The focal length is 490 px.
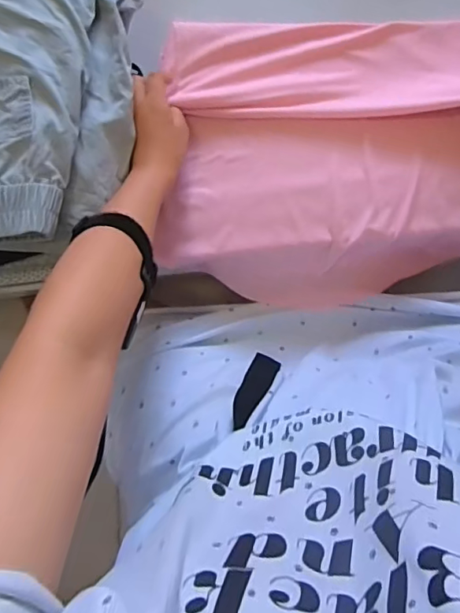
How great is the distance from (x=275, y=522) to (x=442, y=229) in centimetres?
35.3

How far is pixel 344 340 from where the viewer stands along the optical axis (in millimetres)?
627

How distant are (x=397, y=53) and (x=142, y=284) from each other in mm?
406

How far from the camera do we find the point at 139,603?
28.0cm

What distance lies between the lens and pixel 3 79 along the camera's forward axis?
1.433ft

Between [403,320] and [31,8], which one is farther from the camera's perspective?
[403,320]

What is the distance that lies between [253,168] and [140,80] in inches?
6.34

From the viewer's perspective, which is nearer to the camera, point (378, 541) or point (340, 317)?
point (378, 541)

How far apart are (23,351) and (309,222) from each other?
0.330 metres

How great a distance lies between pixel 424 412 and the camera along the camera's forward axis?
1.508 feet

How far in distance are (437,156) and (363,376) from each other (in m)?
0.264

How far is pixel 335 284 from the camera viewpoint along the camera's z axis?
619 mm

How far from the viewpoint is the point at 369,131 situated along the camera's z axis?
536 millimetres

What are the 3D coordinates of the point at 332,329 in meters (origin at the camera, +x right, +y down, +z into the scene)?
(0.134, 0.024, 0.633)

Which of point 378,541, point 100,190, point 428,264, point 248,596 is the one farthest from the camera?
point 428,264

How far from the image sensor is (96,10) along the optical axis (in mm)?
468

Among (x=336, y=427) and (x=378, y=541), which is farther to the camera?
(x=336, y=427)

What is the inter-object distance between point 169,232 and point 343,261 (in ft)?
0.711

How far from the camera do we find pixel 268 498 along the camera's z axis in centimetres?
38.8

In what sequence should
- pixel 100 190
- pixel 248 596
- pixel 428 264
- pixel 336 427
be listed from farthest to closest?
pixel 428 264 → pixel 100 190 → pixel 336 427 → pixel 248 596

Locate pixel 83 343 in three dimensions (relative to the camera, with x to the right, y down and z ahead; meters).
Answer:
(-0.095, 0.018, 0.359)

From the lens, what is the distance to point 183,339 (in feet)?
2.022

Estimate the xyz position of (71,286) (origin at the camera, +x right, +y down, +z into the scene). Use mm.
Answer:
(-111, -20, 376)
